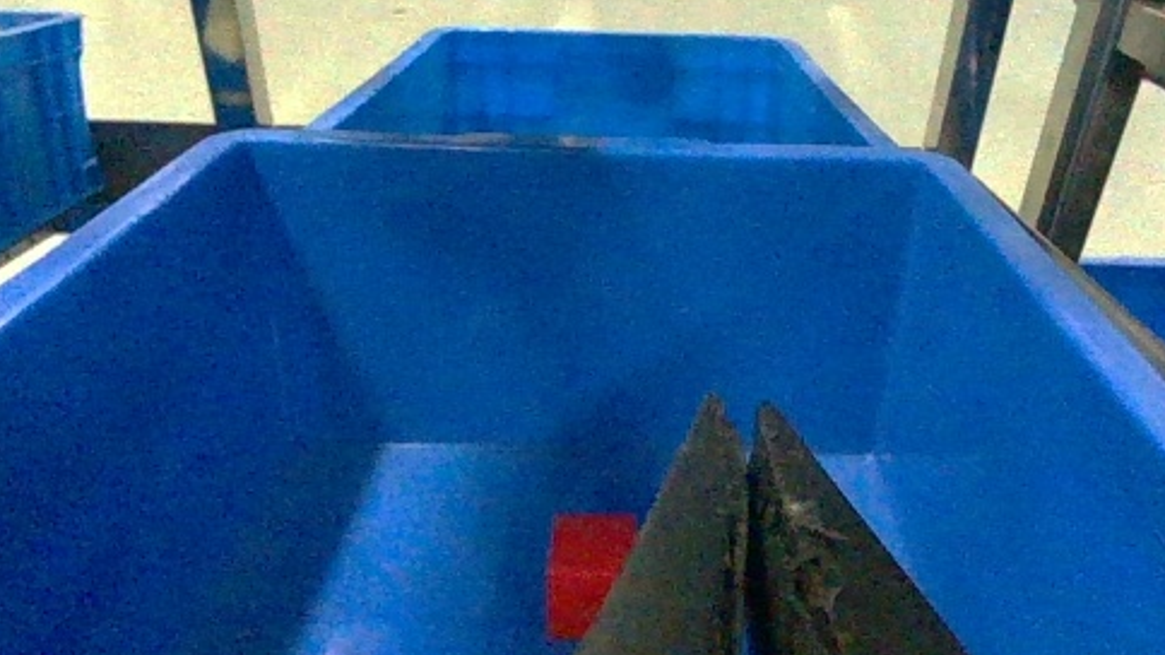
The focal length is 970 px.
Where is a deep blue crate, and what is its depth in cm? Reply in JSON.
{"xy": [537, 83], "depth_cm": 87.4}
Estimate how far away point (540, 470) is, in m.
0.50
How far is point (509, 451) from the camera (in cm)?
50.8
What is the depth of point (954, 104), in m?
0.88
